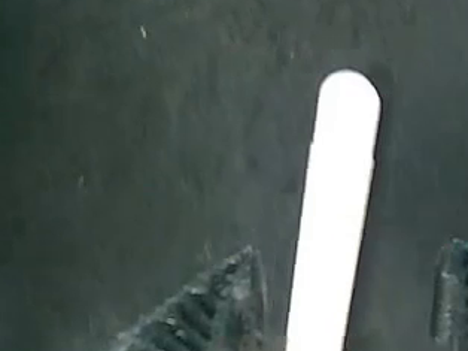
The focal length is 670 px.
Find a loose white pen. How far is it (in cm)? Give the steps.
Position in the image: (330, 209)
Edge pixels: (289, 308), (348, 316)
Apparent size = √((348 − 289)² + (316 − 308)²) = 60 px
Real size ≈ 1.3 cm
Depth = focal length × real size ÷ apparent size = 670 × 1.3 ÷ 60 = 14.5 cm
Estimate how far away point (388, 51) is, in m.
0.140
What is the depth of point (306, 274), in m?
0.147
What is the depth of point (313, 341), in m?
0.147
